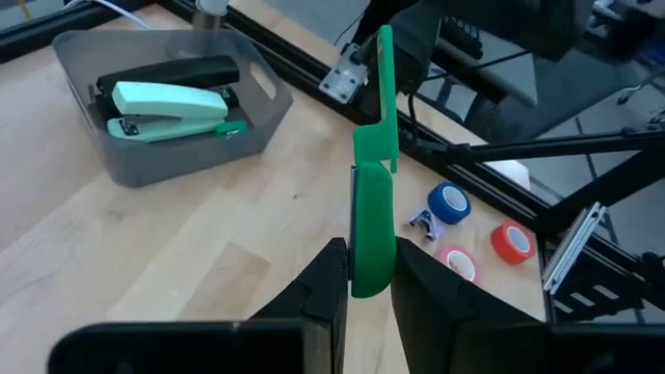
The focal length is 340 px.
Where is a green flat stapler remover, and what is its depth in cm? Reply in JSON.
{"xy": [374, 197], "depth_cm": 9.5}
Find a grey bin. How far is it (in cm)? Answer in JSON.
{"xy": [178, 156], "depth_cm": 32.9}
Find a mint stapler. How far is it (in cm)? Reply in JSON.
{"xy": [167, 104], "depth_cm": 33.8}
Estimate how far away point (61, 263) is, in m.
0.270
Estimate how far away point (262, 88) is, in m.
0.413
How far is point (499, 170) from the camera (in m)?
0.622
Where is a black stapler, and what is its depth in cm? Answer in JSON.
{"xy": [171, 73], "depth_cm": 35.7}
